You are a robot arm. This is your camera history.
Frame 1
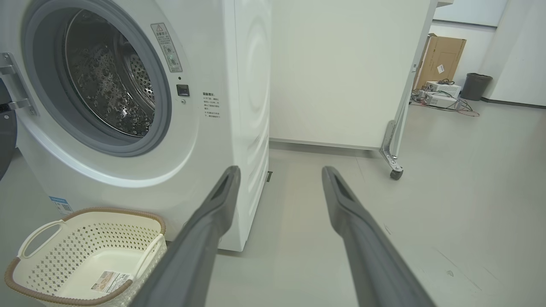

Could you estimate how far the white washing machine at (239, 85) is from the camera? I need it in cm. 41.3 centimeters, roughly.
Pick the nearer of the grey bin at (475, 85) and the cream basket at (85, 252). Pretty sure it's the cream basket.
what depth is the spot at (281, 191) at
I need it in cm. It's roughly 89.6 centimeters from the lens.
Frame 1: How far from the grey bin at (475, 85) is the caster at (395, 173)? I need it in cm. About 327.6 centimeters, straight-line.
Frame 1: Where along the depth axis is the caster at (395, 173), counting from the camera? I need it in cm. Roughly 97.1 centimeters.
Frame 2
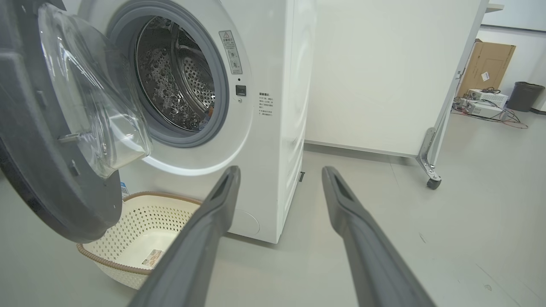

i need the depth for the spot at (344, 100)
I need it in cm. Somewhere near 100.4 centimeters.
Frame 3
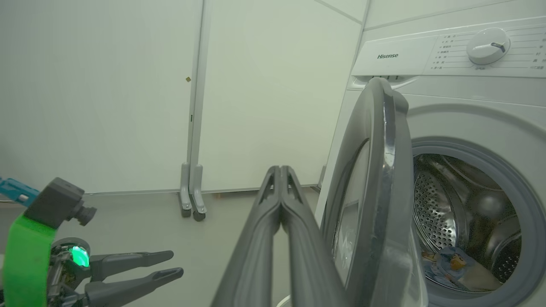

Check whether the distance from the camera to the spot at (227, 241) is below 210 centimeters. Yes.
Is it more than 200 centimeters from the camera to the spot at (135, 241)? No.
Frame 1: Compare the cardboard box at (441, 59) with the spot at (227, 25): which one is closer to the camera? It's the spot at (227, 25).
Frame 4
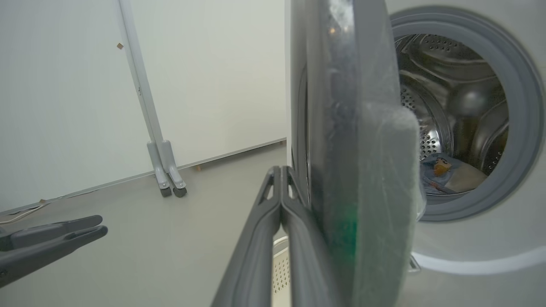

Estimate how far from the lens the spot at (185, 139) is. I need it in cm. 112.0 centimeters or so.
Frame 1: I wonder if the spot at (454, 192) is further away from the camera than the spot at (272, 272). Yes.
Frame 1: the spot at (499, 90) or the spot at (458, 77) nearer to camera The spot at (499, 90), it seems.
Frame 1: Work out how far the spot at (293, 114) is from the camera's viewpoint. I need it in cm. Depth: 104.6 centimeters.
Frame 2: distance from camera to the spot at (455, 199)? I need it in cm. The camera is 88.7 centimeters from the spot at (455, 199).
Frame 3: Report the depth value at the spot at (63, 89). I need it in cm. Close to 82.9 centimeters.
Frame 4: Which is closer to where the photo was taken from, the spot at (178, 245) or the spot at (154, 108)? The spot at (178, 245) is closer to the camera.
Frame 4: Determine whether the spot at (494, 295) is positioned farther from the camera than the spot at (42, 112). No.
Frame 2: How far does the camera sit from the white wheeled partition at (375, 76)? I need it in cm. Roughly 92.1 centimeters.
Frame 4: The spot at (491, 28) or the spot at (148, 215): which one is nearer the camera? The spot at (491, 28), it seems.
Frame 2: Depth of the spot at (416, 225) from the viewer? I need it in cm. About 75.6 centimeters from the camera.
